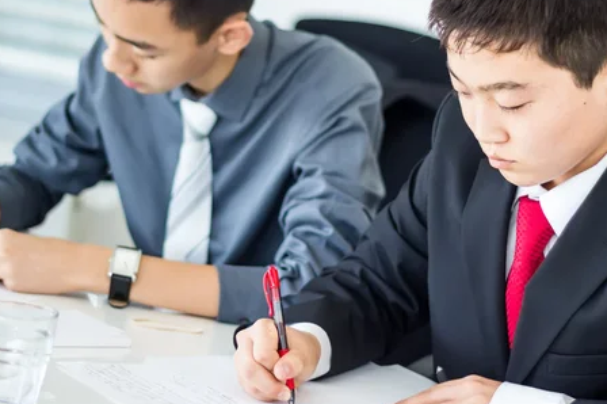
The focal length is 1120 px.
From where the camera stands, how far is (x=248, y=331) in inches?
52.1

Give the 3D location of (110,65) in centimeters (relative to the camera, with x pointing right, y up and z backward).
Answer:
(-31, 22, -182)

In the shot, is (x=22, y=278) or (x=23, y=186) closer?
(x=22, y=278)

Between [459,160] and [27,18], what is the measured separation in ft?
7.04

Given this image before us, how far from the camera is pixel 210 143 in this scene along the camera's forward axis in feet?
6.58

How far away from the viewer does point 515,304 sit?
4.63 ft

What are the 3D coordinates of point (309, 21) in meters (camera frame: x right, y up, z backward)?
(0.01, 0.38, -2.36)

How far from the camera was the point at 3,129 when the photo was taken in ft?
10.4

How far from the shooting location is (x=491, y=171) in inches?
58.1

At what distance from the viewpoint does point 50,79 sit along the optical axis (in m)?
3.37

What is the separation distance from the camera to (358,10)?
2779mm

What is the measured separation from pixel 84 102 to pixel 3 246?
1.96 feet

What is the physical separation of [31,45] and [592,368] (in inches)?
94.9

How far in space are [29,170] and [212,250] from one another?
0.41 metres

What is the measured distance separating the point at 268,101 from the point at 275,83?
1.4 inches

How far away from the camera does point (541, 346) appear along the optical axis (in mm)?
1349

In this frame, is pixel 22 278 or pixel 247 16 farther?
pixel 247 16

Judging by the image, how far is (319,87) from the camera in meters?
1.95

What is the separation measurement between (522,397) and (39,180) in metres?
1.18

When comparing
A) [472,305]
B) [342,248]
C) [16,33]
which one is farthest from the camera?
[16,33]

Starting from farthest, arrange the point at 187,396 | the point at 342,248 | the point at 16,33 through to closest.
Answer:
the point at 16,33
the point at 342,248
the point at 187,396

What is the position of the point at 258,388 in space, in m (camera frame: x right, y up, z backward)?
(-0.05, -0.21, -1.25)

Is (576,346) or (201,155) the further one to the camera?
(201,155)
